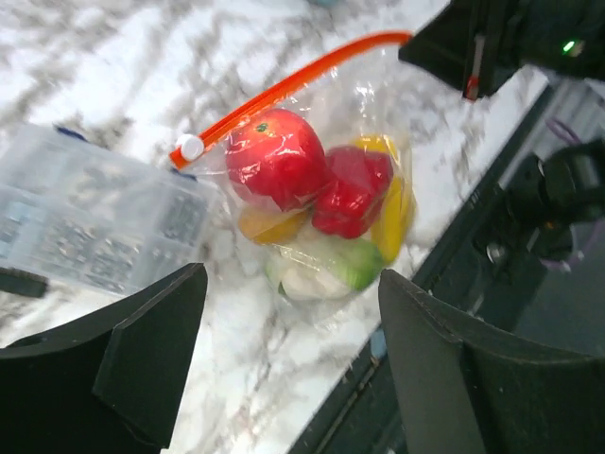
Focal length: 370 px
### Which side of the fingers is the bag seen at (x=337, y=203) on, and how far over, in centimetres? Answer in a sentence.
I need to move sideways to line up with the bag seen at (x=337, y=203), and the move is 3.3 centimetres to the right.

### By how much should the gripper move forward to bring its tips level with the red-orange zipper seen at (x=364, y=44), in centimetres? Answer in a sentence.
The gripper's remaining advance to be level with the red-orange zipper seen at (x=364, y=44) is 24.4 centimetres.

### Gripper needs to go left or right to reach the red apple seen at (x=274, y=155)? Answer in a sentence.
Relative to my fingers, the red apple seen at (x=274, y=155) is on my left.

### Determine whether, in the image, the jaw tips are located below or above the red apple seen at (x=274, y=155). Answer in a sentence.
The jaw tips appear below the red apple seen at (x=274, y=155) in the image.

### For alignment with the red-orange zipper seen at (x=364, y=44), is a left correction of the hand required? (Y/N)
N

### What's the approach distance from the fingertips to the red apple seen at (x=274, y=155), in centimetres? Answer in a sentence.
Along the gripper's pointing direction, the red apple seen at (x=274, y=155) lies ahead of the fingertips by 13.4 centimetres.

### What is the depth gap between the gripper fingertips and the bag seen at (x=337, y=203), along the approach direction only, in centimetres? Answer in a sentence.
Along where the gripper points, the separation between its tips and the bag seen at (x=337, y=203) is 13.4 centimetres.

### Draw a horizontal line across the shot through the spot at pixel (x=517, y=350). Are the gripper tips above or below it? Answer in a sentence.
The gripper tips appear above the spot at pixel (x=517, y=350) in the shot.

